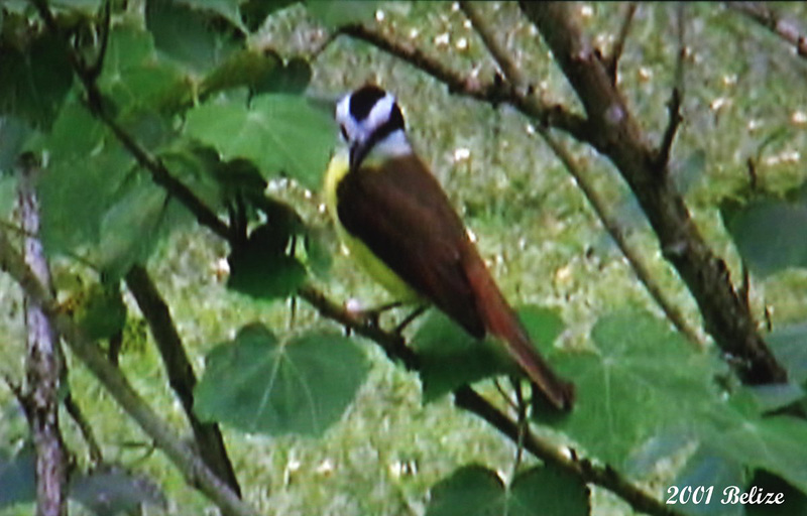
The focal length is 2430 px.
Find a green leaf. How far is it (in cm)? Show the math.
Position in the image: (633, 385)
Edge pixels: (555, 425), (708, 355)
Size in the image = √((708 − 555)² + (425 − 355)²) = 168 px
Physical size ≈ 7.7 cm
Depth = focal length × physical size / size in the image = 2430 × 7.7 / 168 = 111.4 cm
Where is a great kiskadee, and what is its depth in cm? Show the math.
Position in the image: (419, 233)
Edge pixels: (337, 106), (561, 408)
Size in the image = √((561 − 337)² + (408 − 106)²) = 376 px
Physical size ≈ 21.6 cm
Depth = focal length × physical size / size in the image = 2430 × 21.6 / 376 = 139.6 cm
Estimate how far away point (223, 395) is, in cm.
113.2
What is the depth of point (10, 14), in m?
1.14
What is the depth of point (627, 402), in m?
1.09
